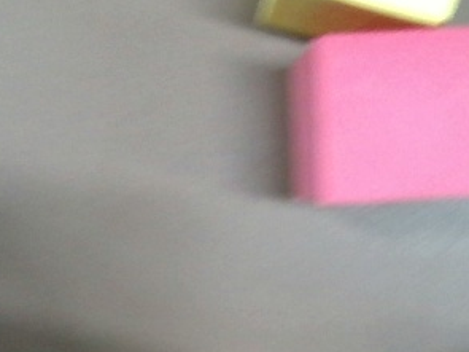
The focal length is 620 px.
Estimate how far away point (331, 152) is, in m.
0.224
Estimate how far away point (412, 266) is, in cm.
28.3
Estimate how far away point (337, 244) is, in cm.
28.0
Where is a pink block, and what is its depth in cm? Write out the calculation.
Location: (388, 109)
Endpoints: (388, 30), (395, 200)
Span in the image = sqrt((395 - 388)**2 + (200 - 30)**2) = 170 px
Real span ~ 6.1 cm
Depth = focal length * real span / span in the image = 620 * 6.1 / 170 = 22.2 cm
